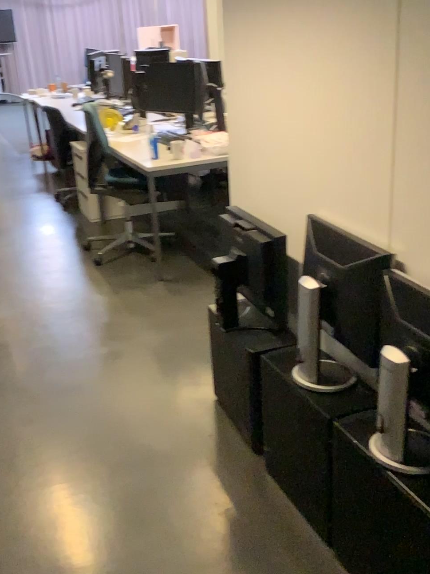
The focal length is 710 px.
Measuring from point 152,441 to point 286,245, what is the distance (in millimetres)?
940

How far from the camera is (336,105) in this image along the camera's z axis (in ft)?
6.99

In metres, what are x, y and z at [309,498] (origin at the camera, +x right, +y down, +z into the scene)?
(0.31, 0.69, 2.31)

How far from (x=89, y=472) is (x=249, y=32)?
1.71 m

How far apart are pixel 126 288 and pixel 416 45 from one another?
2918 millimetres

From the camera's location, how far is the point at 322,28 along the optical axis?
2115 millimetres

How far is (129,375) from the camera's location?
332cm

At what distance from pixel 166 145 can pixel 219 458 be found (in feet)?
8.30

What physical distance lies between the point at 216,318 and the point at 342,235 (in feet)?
2.14

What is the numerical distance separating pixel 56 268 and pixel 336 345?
2.98 m

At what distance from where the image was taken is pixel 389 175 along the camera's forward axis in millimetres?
1938

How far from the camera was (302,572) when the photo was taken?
210 centimetres

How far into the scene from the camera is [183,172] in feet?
14.4

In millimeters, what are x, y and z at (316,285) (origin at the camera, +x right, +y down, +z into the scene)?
(300, -5, 2116)

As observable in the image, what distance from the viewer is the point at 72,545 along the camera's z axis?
2256 millimetres

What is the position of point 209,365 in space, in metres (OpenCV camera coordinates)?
(-0.03, 0.36, 3.30)

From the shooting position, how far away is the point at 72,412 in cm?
303

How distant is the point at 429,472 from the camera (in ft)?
5.79
